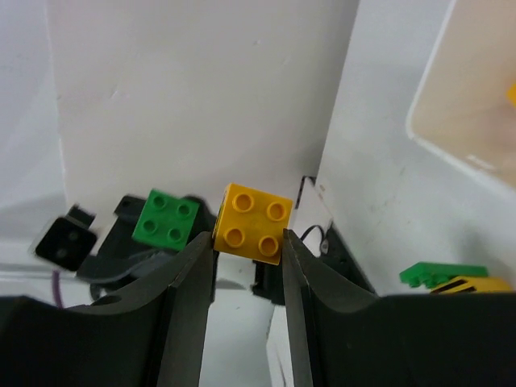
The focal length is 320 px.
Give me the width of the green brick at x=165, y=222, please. 1.2 inches.
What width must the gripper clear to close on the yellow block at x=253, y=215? 1.2 inches.
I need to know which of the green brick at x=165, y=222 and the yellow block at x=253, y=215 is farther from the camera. The green brick.
